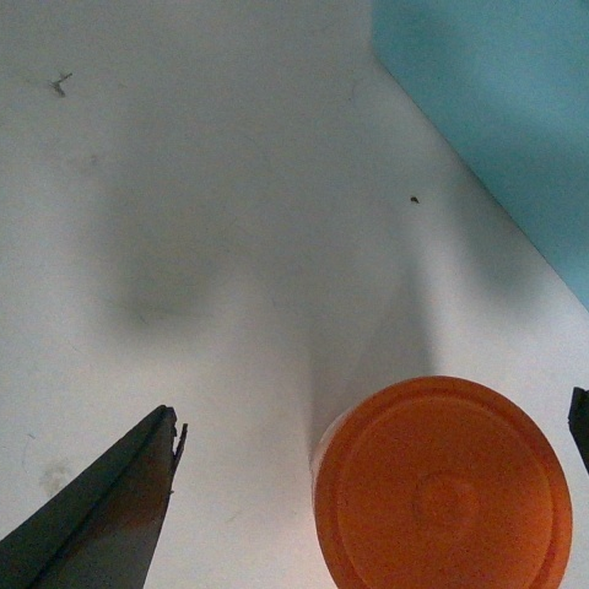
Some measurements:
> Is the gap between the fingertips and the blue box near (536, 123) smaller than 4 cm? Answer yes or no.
no
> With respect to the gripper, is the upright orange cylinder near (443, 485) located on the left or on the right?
right
